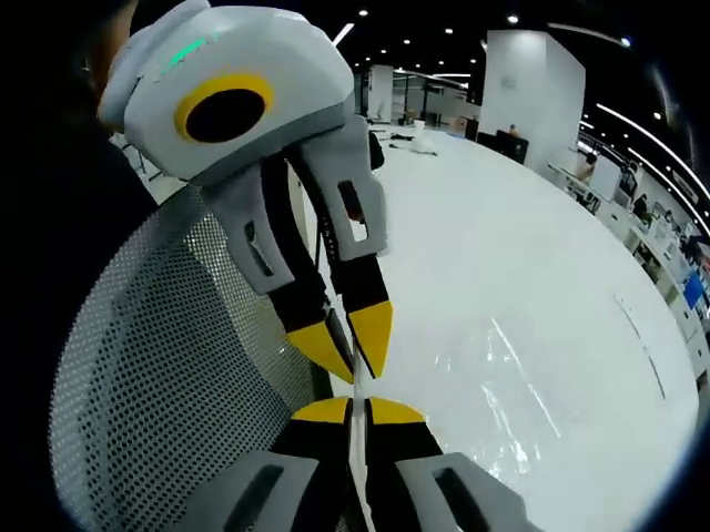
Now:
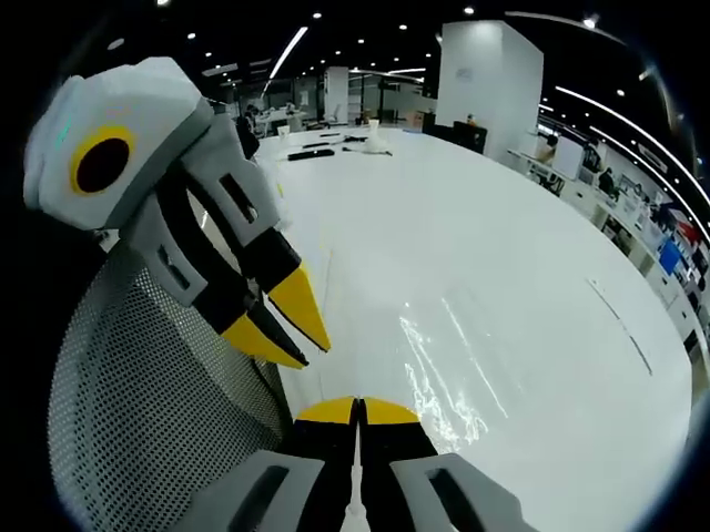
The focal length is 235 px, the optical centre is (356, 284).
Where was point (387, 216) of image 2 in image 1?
[435, 214]
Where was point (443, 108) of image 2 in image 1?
[486, 115]
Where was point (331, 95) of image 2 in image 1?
[375, 93]
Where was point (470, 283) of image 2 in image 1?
[510, 285]
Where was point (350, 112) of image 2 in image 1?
[393, 111]
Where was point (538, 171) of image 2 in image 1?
[576, 188]
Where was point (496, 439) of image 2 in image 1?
[523, 435]
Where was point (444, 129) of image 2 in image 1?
[487, 136]
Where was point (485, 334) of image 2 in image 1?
[521, 334]
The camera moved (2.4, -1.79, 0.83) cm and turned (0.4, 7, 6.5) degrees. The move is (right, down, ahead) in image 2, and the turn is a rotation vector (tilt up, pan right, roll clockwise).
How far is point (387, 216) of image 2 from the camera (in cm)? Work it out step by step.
Match in image 1: (435, 214)
Lens distortion: small
With the camera's turn undone = (435, 214) rotated by (-0.4, -7, -6.5) degrees = (396, 211)
Parallax in x = 396 − 387 = 9 px, too small to triangulate
Estimated depth ≈ 41.4 cm
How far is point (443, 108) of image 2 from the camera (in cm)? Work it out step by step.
Match in image 1: (486, 115)
Lens distortion: too large to triangulate
Estimated depth ≈ 215.2 cm
